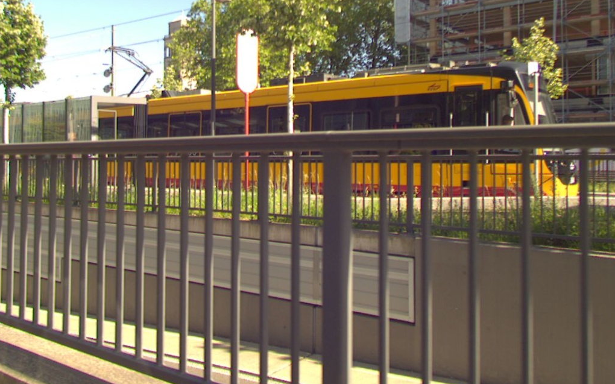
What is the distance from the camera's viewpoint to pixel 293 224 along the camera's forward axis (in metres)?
9.29

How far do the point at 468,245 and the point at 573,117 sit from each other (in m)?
6.15

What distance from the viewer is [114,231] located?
1099 centimetres

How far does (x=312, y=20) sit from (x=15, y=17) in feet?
33.1

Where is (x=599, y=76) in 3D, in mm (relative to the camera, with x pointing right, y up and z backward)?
(18367, 7260, -40853)

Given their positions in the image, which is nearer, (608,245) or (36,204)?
(608,245)

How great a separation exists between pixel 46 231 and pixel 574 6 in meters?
42.0

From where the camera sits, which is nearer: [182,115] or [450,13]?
[182,115]

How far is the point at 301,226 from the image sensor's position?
875cm

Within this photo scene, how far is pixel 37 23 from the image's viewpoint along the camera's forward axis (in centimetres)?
1627

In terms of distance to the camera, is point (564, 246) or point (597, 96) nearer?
point (564, 246)

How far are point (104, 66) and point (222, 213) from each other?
30.1 m

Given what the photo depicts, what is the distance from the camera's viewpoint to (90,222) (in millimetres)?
11549

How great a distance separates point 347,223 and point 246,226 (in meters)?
1.56

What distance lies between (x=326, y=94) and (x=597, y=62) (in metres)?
31.2

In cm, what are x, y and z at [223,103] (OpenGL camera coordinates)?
(-256, 258, -1790)

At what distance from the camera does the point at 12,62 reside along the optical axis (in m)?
15.4

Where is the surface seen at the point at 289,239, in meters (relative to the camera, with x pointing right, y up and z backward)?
(-0.29, -0.65, -8.81)

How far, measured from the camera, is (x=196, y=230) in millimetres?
9842

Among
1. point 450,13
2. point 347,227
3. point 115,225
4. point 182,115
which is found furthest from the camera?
point 450,13

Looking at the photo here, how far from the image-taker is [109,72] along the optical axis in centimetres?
3689

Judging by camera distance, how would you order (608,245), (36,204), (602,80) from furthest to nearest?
(602,80) → (36,204) → (608,245)

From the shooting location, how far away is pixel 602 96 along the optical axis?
4080cm
